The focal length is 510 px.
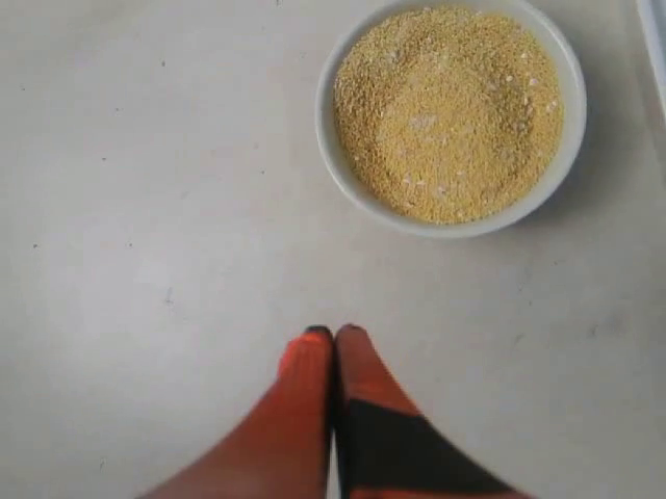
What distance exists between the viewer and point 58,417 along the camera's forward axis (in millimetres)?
320

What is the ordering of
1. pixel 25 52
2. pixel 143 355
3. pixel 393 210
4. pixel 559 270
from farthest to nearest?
pixel 25 52
pixel 143 355
pixel 559 270
pixel 393 210

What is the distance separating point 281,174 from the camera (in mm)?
313

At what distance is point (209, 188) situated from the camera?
319mm

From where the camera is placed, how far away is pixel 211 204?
0.318 m

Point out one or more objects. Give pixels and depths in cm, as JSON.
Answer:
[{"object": "bowl", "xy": [338, 156], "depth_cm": 26.0}]

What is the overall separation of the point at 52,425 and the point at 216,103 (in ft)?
0.736

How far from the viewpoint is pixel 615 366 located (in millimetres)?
275

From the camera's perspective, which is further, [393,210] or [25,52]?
[25,52]

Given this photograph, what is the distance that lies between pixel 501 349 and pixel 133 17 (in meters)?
0.306

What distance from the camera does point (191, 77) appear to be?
32.6cm

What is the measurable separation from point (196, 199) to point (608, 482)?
0.279 meters

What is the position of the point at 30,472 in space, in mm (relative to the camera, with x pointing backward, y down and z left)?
(-319, 152, 185)

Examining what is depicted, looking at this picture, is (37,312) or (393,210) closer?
(393,210)

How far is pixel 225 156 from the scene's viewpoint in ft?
1.046

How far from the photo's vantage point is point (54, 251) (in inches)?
13.03

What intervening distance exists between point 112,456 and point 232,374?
3.49 inches

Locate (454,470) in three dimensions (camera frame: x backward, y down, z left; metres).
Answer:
(-0.065, 0.031, -0.015)
